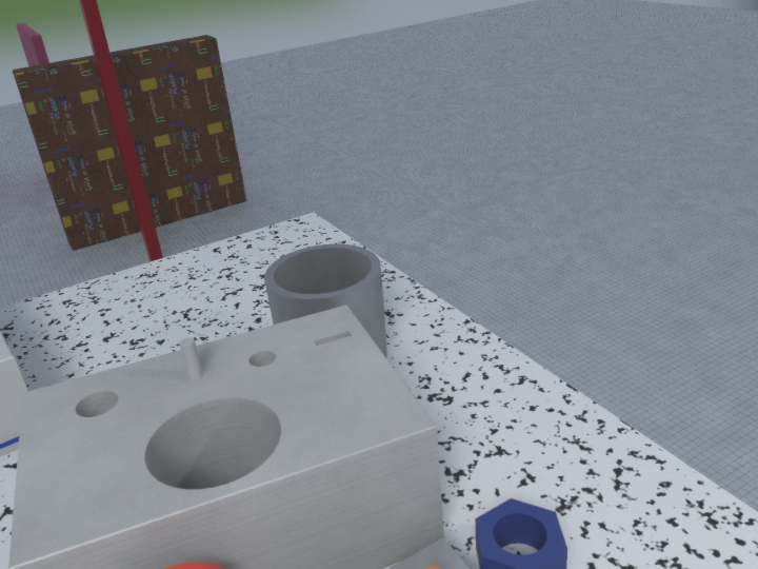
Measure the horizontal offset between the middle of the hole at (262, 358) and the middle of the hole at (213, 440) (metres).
0.05
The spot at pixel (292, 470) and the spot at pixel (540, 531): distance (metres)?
0.10
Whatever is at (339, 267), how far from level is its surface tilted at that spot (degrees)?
89
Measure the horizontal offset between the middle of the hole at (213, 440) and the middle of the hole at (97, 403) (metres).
0.06
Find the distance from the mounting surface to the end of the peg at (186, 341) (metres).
0.02
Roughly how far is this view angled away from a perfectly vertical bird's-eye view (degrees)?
61
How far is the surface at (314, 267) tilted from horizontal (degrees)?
89
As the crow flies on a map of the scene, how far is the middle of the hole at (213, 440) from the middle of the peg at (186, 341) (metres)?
0.05
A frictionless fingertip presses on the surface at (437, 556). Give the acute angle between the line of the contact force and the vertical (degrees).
0
